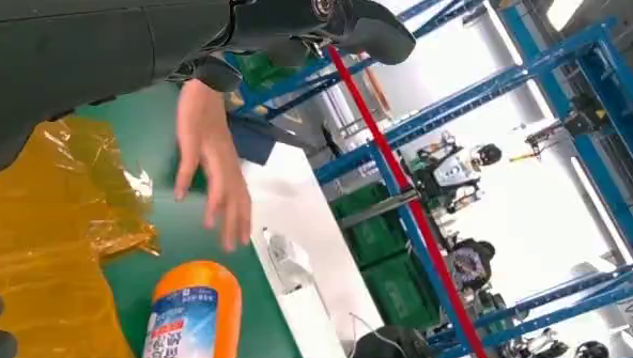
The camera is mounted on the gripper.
How far off is the surface at column 190, row 306 from whoever took this picture? [centimetres] -> 41.5 centimetres
Less than 64 centimetres from the camera: is that where the surface at column 29, row 354 is? (Y/N) -> Y
Please determine how far apart the surface at column 190, row 306 and the surface at column 218, row 331 are. [centimetres] -> 3.4 centimetres
Is the surface at column 218, row 331 nearer than 17 centimetres to the camera or not? (Y/N) -> N
Distance of the surface at column 175, row 145 from the lens? [centimetres] -> 65.6 centimetres
If I'm looking through this camera, how far away is the surface at column 168, row 338? [centimetres] -> 39.4 centimetres
